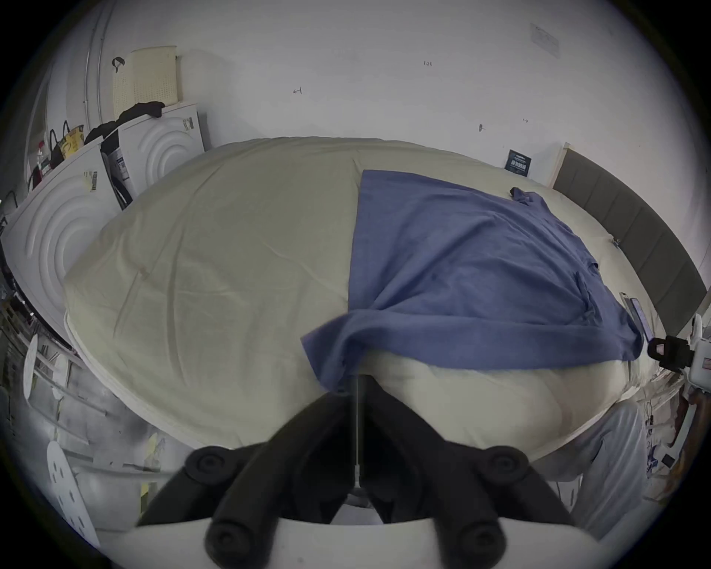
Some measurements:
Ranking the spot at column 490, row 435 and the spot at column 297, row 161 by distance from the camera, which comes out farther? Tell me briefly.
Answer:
The spot at column 297, row 161, I'd say.
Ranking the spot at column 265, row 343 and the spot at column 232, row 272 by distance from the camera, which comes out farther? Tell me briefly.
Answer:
The spot at column 232, row 272, I'd say.
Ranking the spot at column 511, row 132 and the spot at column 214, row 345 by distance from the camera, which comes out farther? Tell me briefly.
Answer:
The spot at column 511, row 132, I'd say.
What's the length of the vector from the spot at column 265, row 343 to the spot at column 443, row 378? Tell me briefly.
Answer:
About 16.4 centimetres.
